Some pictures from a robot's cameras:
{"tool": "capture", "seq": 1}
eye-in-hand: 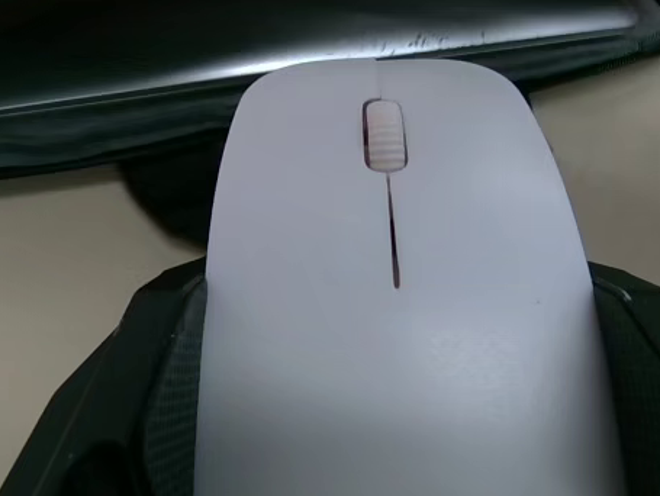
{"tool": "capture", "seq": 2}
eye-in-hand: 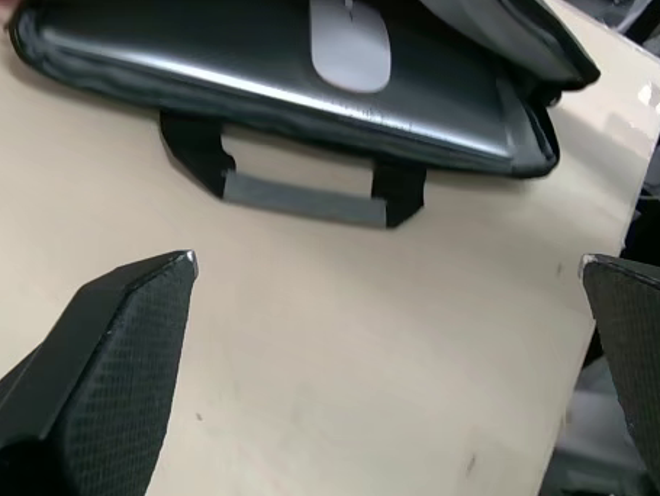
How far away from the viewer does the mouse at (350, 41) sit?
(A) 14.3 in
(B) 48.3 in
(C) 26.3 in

(A)

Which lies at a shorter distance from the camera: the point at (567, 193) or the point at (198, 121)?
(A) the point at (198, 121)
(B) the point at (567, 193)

(A)

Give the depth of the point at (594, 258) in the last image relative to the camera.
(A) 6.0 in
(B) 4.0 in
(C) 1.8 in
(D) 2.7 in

(B)

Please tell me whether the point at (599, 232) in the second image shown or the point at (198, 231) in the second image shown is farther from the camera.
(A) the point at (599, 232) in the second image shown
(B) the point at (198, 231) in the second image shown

(A)

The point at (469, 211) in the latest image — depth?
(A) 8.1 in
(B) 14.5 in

(B)

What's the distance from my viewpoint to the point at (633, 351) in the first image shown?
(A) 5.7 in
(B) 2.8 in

(B)

